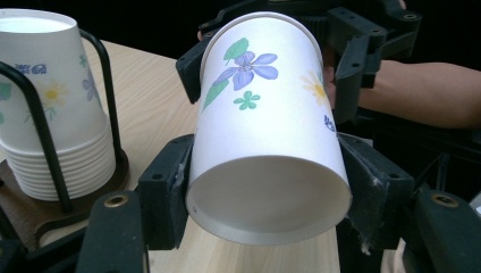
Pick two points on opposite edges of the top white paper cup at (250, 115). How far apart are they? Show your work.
True size: about 8.8 cm
Edges: (231, 22), (277, 243)
Size in pixels = sqrt((277 - 231)^2 + (243 - 22)^2) = 226 px
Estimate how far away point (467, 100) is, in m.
0.324
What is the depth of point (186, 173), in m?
0.075
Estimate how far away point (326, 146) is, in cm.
6.6
